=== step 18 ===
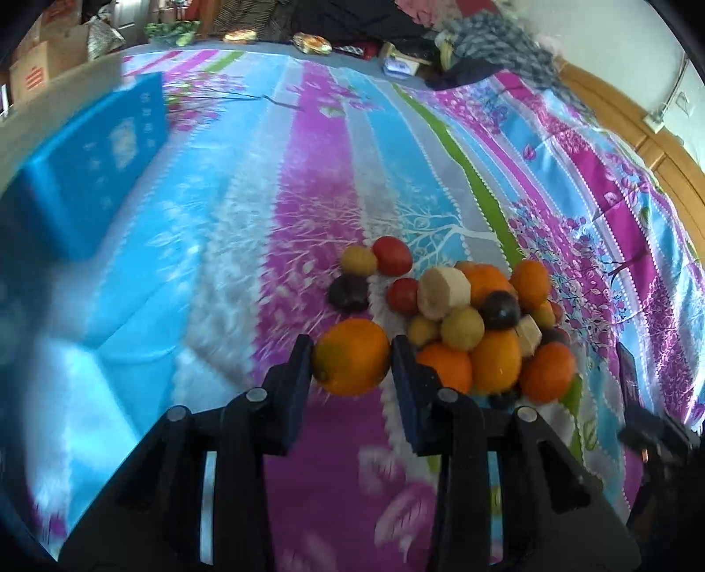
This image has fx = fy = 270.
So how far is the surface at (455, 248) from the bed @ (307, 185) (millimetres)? 134 mm.
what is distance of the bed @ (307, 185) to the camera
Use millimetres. 205 mm.
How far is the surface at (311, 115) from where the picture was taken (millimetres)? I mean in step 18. 283 mm.
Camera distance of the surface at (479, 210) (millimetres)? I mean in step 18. 271 mm.
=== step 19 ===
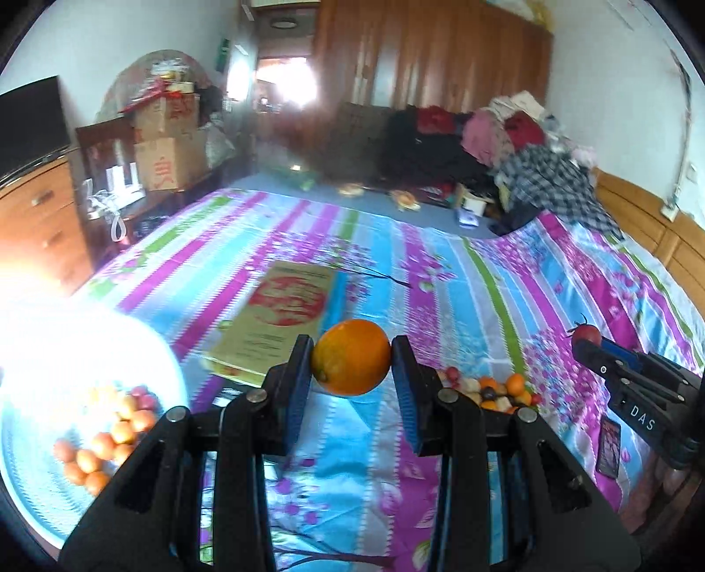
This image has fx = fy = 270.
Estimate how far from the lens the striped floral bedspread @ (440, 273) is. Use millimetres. 657 mm.
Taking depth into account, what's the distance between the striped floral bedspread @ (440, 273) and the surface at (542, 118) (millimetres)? 1353 mm.
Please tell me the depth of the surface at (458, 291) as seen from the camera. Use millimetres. 600 mm.
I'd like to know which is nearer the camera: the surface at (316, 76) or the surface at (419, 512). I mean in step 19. The surface at (419, 512).
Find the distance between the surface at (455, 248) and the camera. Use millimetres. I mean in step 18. 219 mm.
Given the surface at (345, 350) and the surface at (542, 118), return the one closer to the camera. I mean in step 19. The surface at (345, 350).
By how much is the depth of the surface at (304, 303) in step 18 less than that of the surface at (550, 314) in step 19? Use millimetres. 409 mm.
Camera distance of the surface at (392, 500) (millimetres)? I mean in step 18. 101 mm.
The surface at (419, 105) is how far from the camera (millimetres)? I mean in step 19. 1348 mm.
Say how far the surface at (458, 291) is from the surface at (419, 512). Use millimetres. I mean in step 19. 486 mm.
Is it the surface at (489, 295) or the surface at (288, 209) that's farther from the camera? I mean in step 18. The surface at (288, 209).
